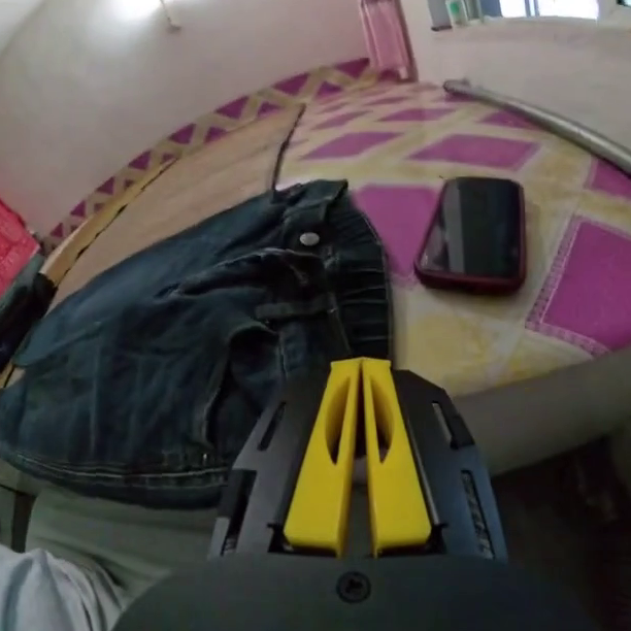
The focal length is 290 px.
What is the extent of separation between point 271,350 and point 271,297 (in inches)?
2.26

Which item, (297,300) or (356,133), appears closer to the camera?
(297,300)

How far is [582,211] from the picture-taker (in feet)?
0.766

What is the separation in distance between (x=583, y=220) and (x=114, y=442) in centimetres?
56.7

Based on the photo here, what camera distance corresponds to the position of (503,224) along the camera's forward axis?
0.233 meters

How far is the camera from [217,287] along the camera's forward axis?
306mm

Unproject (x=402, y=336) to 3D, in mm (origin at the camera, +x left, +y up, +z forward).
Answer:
(-65, -15, 209)

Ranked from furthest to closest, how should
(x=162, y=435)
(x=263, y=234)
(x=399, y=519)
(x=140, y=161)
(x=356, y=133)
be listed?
(x=140, y=161) > (x=356, y=133) > (x=263, y=234) > (x=162, y=435) > (x=399, y=519)

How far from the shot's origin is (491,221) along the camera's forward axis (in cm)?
24.1

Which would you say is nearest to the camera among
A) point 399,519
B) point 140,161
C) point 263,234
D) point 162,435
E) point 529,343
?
point 399,519

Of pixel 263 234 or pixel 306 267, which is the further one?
pixel 263 234

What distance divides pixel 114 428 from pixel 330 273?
0.284m

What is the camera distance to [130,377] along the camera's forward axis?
295 mm

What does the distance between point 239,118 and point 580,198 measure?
2.149 metres

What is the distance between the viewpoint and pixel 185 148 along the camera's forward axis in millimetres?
1918

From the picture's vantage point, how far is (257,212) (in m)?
0.428

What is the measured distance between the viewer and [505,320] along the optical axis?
0.608 ft

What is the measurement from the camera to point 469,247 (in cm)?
23.0

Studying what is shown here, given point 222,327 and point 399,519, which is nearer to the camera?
point 399,519

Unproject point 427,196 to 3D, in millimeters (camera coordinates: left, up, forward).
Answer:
(-133, 152, 331)

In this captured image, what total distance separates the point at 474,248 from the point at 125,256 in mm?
728

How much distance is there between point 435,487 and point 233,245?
0.387m

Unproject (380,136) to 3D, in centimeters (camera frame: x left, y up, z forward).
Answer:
(-12.8, 39.8, 57.1)
